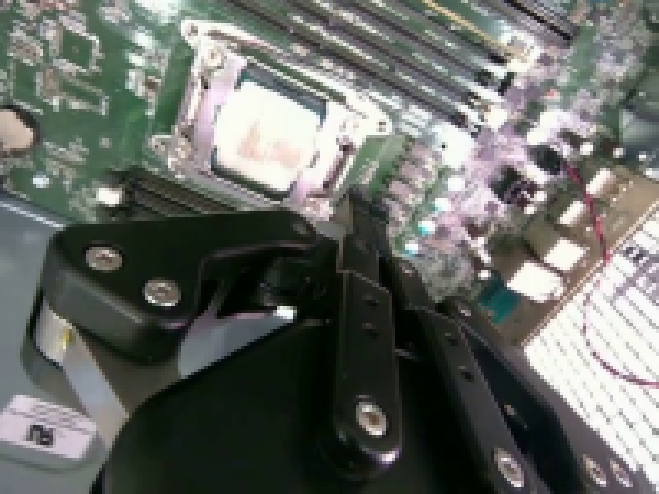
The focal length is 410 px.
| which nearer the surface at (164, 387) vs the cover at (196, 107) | surface at (164, 387) |
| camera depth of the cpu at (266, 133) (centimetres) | 19.0 |
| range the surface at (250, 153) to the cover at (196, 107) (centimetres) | 3.2 |
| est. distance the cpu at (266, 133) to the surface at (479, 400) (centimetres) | 15.1 |
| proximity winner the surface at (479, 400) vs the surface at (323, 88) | surface at (479, 400) |
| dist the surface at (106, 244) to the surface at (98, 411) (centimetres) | 2.9 |
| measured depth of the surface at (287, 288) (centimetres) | 10.8 |
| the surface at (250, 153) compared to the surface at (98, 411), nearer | surface at (98, 411) |
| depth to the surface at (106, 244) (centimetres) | 7.5 |
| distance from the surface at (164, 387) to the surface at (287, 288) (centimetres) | 4.6 |
